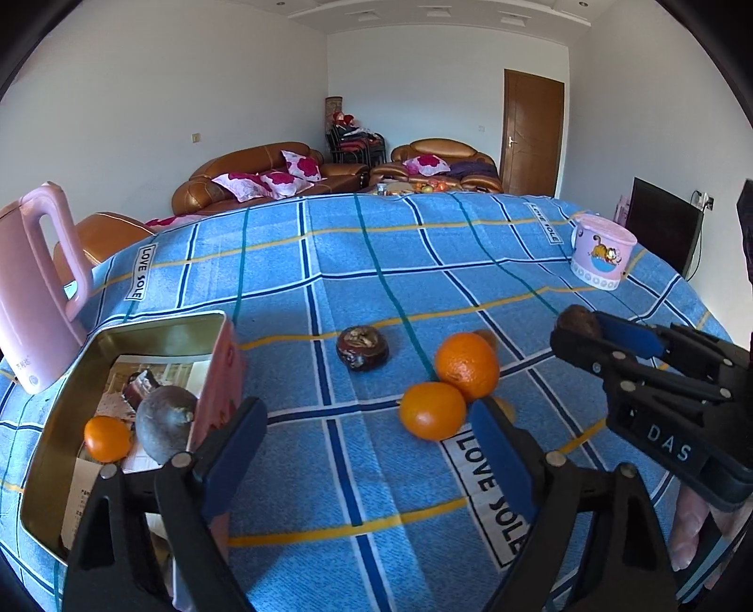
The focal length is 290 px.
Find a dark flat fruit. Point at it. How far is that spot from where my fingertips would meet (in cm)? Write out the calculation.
Where the fingertips would meet: pixel (367, 397), depth ≈ 13.1 cm
Dark flat fruit: pixel (363, 349), depth ≈ 20.4 cm
Ahead = object depth − fingertip depth = 20.4 − 13.1 = 7.3 cm
Right of the fingertips ≈ -0.3 cm
Down from the fingertips ≈ -1.6 cm
Straight-line distance = √(ahead² + right² + down²) = √(7.3² + (-0.3)² + (-1.6)²) = 7.5 cm
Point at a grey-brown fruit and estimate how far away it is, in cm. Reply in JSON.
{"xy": [165, 424], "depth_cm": 11.8}
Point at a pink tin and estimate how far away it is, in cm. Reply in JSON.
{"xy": [224, 372], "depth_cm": 16.6}
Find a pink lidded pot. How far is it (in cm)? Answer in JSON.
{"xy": [603, 257], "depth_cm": 28.3}
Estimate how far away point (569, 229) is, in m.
0.403
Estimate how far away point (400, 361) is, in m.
0.218
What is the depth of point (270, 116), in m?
2.607
